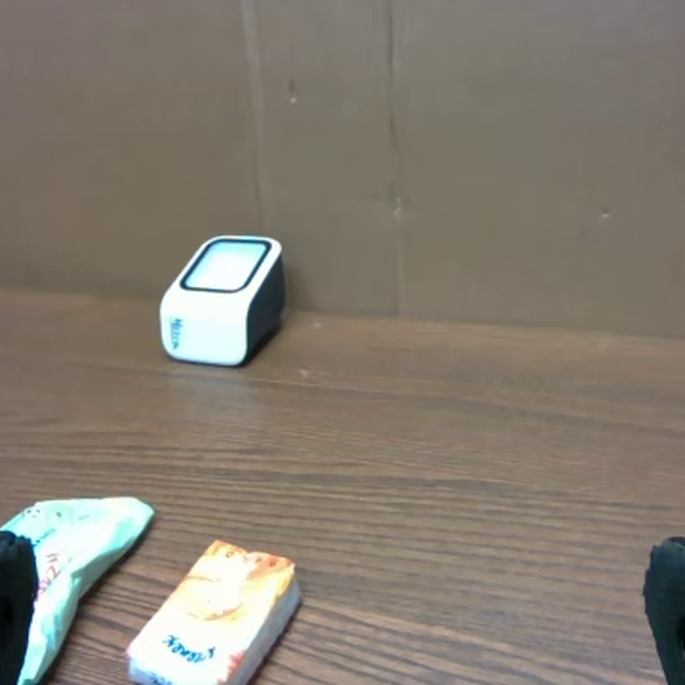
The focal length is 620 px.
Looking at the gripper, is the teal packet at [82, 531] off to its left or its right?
Left.
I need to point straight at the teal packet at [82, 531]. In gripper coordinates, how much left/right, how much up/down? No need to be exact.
15 cm to the left / 17 cm down.
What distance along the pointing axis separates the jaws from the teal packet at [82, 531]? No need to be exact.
19 cm.
